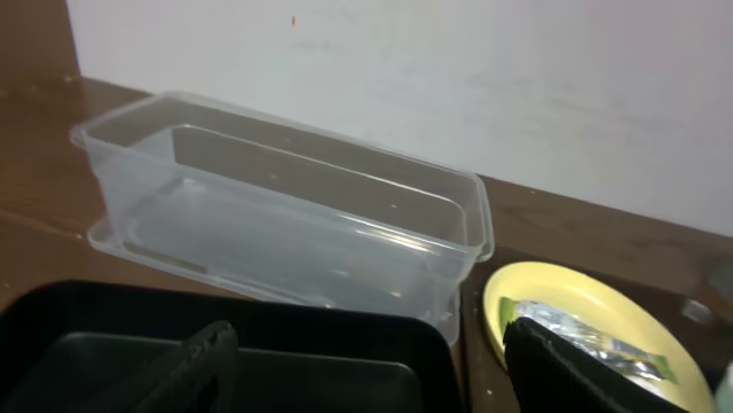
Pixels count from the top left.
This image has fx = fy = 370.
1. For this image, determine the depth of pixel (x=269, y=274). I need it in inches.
12.0
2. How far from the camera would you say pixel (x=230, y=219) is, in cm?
28.0
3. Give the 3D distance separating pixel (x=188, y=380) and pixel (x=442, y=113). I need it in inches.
21.3
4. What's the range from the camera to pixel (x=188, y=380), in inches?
2.8
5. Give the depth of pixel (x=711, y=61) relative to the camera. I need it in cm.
48.5
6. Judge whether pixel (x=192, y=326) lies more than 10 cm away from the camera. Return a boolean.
True
